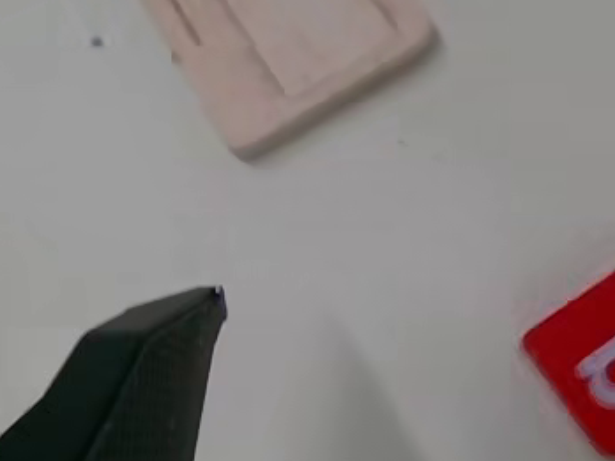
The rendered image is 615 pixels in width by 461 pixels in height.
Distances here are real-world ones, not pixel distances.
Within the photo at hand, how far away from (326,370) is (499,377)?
0.044 metres

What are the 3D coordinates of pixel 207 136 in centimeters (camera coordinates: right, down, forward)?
(-2.8, -2.7, 20.6)

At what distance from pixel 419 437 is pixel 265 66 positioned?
0.112 m

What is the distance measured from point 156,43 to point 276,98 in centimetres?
4.4

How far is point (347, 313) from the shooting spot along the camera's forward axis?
0.604ft

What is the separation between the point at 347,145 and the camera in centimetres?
19.6

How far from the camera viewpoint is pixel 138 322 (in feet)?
0.276

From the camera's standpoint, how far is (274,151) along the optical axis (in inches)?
7.89

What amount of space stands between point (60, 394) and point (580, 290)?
0.459ft

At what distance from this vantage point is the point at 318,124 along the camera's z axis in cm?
19.9

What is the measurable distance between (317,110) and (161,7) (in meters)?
0.061

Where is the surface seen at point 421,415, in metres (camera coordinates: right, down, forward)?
(0.029, 0.047, 0.173)

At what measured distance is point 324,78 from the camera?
0.655 feet

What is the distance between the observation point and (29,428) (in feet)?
0.217

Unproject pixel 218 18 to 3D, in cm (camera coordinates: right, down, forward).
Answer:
(-2.6, -6.3, 21.2)

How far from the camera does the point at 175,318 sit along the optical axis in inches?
3.44

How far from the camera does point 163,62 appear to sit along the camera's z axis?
8.46 inches

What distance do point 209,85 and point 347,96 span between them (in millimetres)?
41
